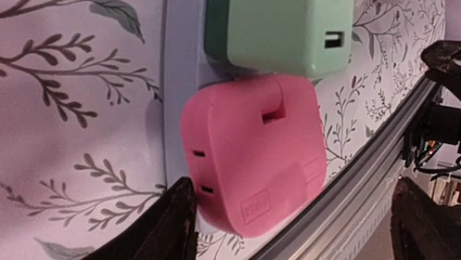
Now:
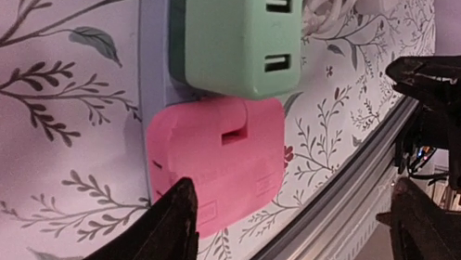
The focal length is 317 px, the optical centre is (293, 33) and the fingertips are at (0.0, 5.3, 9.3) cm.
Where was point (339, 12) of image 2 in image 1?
out of view
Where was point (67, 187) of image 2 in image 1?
[79, 171]
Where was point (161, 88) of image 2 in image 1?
[194, 66]
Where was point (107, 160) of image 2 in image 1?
[124, 143]
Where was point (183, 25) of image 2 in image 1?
out of view
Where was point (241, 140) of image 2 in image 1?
[281, 123]
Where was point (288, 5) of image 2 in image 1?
out of view
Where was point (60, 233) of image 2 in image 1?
[69, 221]
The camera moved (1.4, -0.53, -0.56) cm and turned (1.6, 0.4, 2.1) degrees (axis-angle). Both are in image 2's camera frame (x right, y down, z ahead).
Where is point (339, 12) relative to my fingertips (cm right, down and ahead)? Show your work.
Same point in image 1: out of view, so can't triangulate
Depth ≈ 22.6 cm
Right of the camera = (x − centre x) × depth / focal length = (339 − 293) × 22.6 / 317 = 3.3 cm
Down from the camera = (y − centre y) × depth / focal length = (12 − 33) × 22.6 / 317 = -1.5 cm
From the fingertips = (right, down, depth) − fingertips = (3.3, -1.5, 22.6) − (0.0, 5.3, 9.3) = (3.3, -6.8, 13.3) cm
Between the fingers? no
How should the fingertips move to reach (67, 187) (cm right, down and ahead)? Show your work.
Same point in image 1: (79, 171)
Lens distortion: too large to triangulate
Depth ≈ 10.0 cm
Right of the camera ≈ -9.6 cm
Down from the camera ≈ 6.5 cm
From the fingertips = (right, down, depth) − fingertips = (-9.6, 6.5, 10.0) − (0.0, 5.3, 9.3) = (-9.6, 1.2, 0.7) cm
Between the fingers? no
